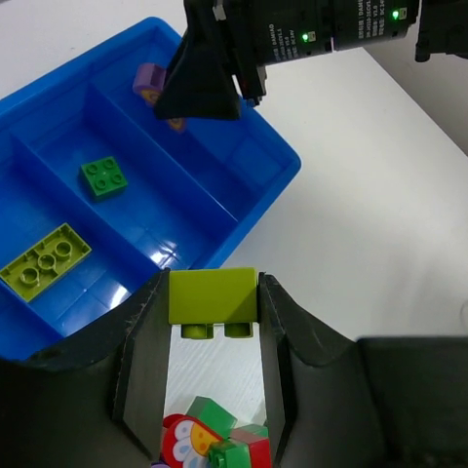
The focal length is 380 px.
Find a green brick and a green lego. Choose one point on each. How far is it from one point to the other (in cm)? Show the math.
Green brick: pixel (205, 409), depth ≈ 31.4 cm
Green lego: pixel (61, 249), depth ≈ 31.4 cm
Difference across the image ≈ 17.8 cm
Depth difference = 31.4 - 31.4 = 0.0 cm
Distance = sqrt(difference across the image^2 + depth difference^2) = sqrt(17.8^2 + 0.0^2) = 17.8 cm
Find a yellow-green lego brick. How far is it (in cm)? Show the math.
Location: (205, 296)
Opposite edges: (213, 270), (213, 323)
Size in the image = 323 - 270 = 53 px
Real size ≈ 1.9 cm
Depth = focal length * real size / size in the image = 380 * 1.9 / 53 = 13.6 cm
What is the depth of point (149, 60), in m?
0.385
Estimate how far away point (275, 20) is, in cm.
25.4
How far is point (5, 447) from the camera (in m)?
0.044
